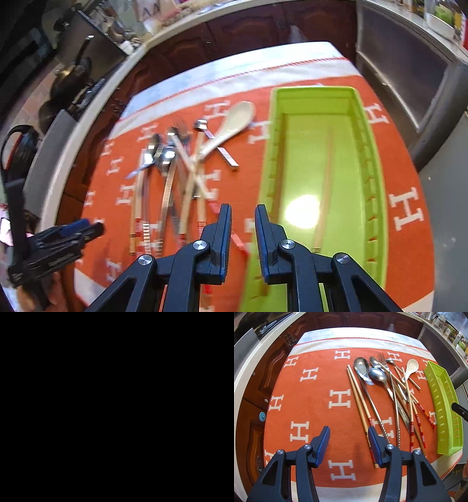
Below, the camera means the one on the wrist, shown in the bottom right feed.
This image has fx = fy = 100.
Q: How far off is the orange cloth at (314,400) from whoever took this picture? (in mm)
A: Approx. 207 millimeters
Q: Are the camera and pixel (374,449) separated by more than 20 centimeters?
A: No
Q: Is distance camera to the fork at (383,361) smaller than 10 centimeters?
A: No
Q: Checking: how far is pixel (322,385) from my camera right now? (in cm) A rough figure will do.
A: Approx. 22 centimeters
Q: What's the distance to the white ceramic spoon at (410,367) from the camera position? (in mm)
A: Approx. 248 millimeters
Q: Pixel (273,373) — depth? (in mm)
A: Approx. 309 millimeters
